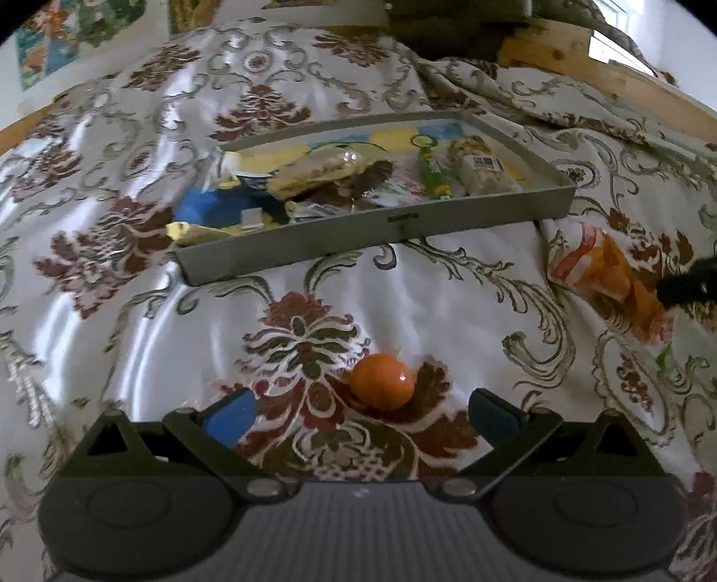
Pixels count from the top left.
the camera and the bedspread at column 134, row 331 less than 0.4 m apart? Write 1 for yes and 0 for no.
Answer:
1
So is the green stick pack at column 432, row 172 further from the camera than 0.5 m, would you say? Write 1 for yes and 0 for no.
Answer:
0
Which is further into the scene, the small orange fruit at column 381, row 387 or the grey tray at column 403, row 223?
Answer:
The grey tray
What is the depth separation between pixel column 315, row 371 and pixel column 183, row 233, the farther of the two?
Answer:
0.03 m
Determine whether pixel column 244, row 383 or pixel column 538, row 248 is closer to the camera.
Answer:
Pixel column 244, row 383
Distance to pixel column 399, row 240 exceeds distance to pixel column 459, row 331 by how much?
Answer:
0.04 m
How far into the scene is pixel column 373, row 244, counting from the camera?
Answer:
0.25 m
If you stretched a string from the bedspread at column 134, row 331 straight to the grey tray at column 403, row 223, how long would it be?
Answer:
0.20 m
